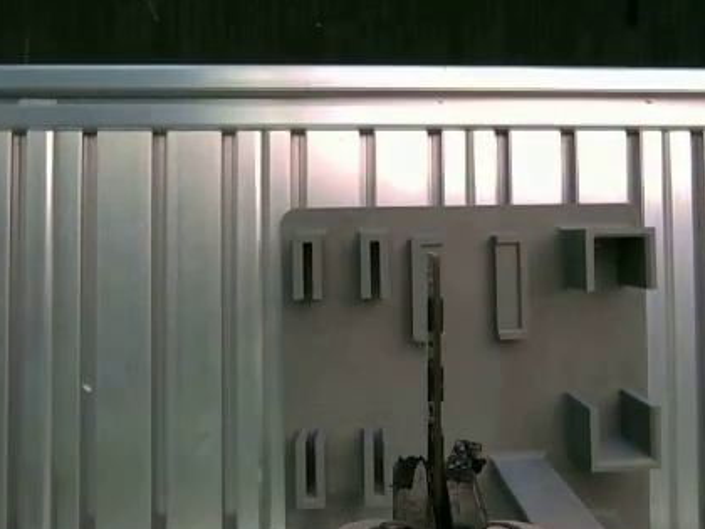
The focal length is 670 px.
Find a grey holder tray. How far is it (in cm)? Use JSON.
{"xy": [544, 282], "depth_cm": 38.2}
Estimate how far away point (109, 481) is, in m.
0.370
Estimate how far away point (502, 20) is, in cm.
120.1
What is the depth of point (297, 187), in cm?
38.5
